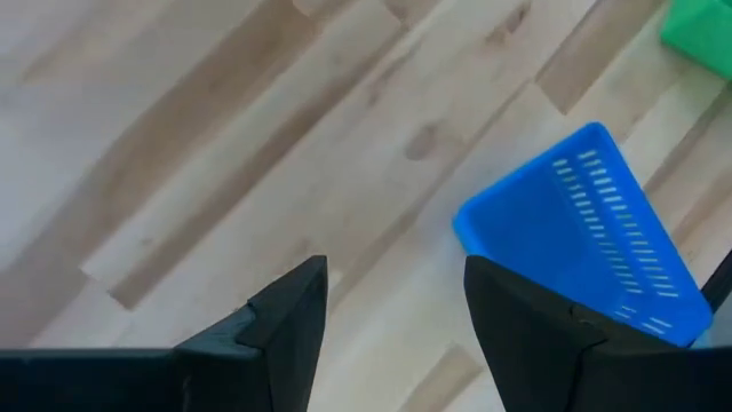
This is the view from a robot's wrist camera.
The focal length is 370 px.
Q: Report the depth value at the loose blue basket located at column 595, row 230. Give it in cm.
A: Roughly 28.0cm.
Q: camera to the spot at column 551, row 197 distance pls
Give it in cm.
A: Roughly 28.4cm.
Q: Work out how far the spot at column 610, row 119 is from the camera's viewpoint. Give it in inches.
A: Roughly 11.7in.
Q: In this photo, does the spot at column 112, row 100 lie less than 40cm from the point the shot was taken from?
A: Yes.
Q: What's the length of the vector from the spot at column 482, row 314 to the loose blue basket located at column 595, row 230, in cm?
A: Roughly 23.5cm.
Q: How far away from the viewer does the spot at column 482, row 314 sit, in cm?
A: Roughly 9.4cm.
